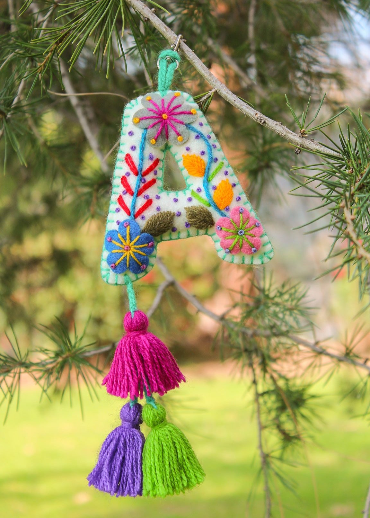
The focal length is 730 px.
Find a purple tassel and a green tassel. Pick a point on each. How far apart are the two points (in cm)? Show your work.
Purple tassel: pixel (121, 457), depth ≈ 34.1 cm
Green tassel: pixel (167, 457), depth ≈ 33.5 cm
Offset across the image ≈ 2.2 cm
Depth offset = 34.1 − 33.5 = 0.6 cm
Distance = √(offset across the image² + depth offset²) = √(2.2² + 0.6²) = 2.3 cm
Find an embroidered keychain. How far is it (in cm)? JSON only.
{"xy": [137, 258], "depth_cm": 35.3}
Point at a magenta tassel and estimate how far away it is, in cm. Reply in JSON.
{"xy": [141, 362], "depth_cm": 33.9}
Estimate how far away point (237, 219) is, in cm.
35.7
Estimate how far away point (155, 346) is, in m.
0.35
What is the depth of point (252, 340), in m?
0.46
